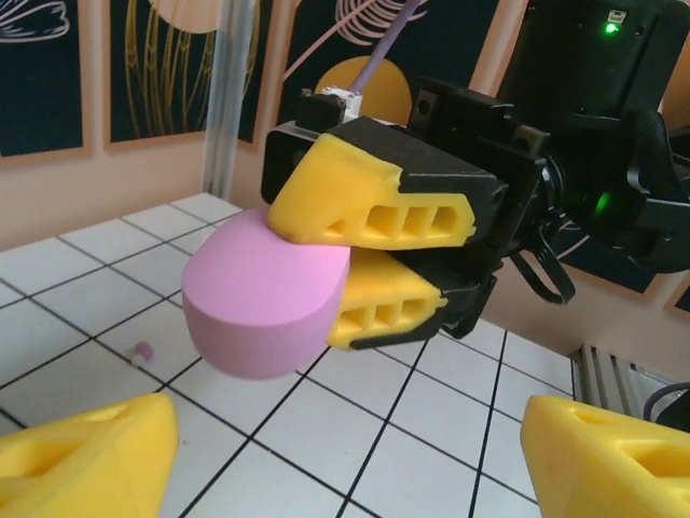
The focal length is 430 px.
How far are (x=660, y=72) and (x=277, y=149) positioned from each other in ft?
0.607

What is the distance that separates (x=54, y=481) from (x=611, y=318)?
75.5 centimetres

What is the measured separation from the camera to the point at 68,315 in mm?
456

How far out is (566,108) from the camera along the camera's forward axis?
197mm

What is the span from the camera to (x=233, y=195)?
867 mm

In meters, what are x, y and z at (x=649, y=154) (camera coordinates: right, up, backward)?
(0.151, 0.052, -0.207)

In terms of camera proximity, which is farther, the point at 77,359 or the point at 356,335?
the point at 77,359

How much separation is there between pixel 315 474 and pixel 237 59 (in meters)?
0.676

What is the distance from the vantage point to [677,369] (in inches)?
25.27

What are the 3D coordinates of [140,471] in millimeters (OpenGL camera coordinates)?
(-38, -39, -79)

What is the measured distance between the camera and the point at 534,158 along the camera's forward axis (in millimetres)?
145

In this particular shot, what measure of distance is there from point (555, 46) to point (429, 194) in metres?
0.122

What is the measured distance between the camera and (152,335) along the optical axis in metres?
0.462

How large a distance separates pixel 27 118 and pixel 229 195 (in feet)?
1.285

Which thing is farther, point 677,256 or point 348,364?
point 348,364

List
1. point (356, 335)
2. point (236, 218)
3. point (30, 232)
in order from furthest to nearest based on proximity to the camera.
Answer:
point (30, 232)
point (356, 335)
point (236, 218)

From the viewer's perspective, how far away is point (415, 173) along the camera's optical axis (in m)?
0.122

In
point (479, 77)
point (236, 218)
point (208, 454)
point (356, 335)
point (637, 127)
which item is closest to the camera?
point (236, 218)

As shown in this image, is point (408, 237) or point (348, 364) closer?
point (408, 237)

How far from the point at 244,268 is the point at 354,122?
75mm

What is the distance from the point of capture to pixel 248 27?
722 mm

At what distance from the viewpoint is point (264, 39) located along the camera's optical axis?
0.729 m

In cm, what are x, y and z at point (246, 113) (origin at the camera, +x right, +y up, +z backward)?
(-18.0, 27.5, -79.3)
